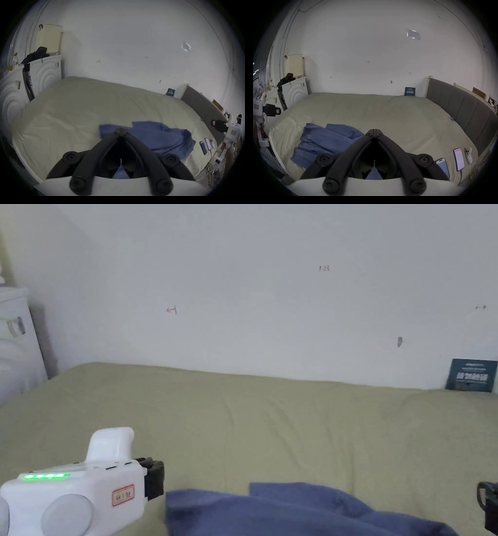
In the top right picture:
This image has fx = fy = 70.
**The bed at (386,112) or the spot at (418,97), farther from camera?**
The spot at (418,97), it's more distant.

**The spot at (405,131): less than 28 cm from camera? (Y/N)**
N

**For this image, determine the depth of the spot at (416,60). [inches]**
About 33.9 in from the camera.

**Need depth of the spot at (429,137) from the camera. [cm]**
32.4 cm or so.

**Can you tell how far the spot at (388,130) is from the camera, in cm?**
The depth is 42.0 cm.

